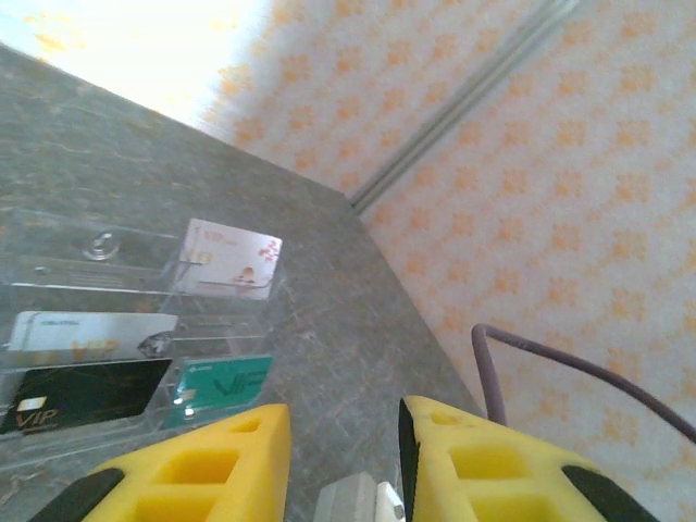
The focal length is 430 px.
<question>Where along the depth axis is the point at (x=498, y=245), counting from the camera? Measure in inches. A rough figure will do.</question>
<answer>around 31 inches</answer>
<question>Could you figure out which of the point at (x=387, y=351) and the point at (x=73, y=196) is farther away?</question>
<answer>the point at (x=387, y=351)</answer>
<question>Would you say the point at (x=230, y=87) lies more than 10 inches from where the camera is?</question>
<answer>yes</answer>
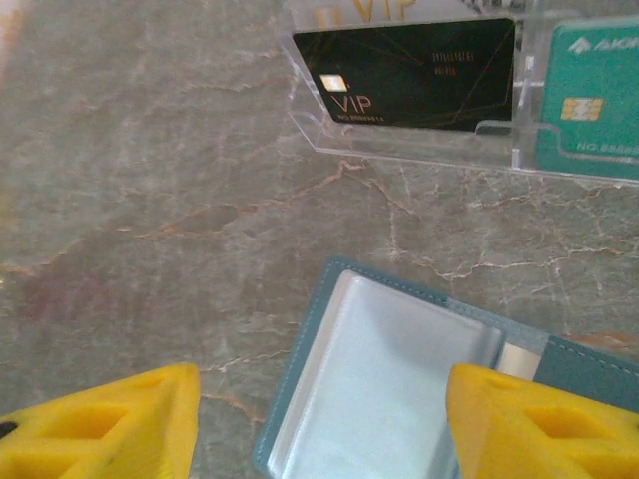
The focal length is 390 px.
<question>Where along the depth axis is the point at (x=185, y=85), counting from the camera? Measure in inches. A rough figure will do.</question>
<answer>around 11 inches</answer>
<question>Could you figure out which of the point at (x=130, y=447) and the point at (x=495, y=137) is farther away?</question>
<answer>the point at (x=495, y=137)</answer>
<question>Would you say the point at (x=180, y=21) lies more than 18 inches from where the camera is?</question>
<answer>no</answer>
